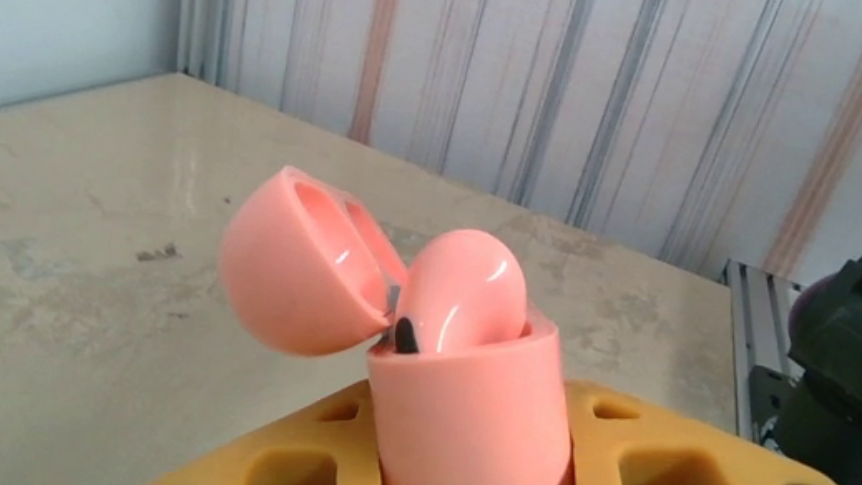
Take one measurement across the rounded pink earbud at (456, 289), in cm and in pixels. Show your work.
Actual size ≈ 1.4 cm
Edge pixels: (400, 296), (525, 282)
Size in the image = √((525 − 400)² + (296 − 282)²) = 126 px
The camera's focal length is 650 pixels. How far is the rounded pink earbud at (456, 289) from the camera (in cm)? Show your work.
Distance = focal length × actual size / size in the image = 650 × 1.4 / 126 = 7.2 cm
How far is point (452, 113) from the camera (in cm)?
79.1
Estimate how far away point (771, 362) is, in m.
0.556
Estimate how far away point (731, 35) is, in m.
0.666
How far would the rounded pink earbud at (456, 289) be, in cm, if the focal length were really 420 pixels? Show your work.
Distance = focal length × actual size / size in the image = 420 × 1.4 / 126 = 4.7 cm
